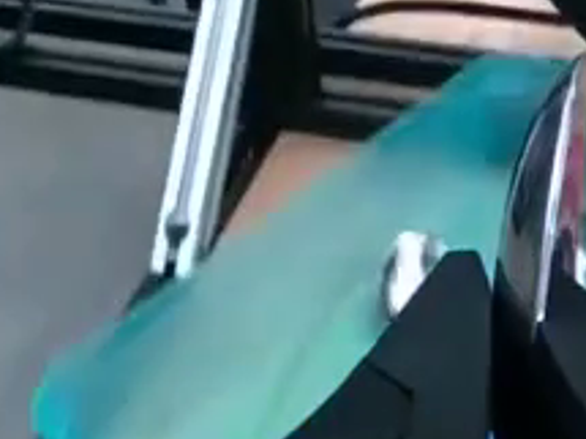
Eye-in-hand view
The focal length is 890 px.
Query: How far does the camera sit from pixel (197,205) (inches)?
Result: about 15.7in
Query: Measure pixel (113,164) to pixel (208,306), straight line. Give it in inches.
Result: about 57.7in
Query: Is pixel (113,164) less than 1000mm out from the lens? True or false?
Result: false
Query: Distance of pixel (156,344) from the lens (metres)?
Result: about 0.320m
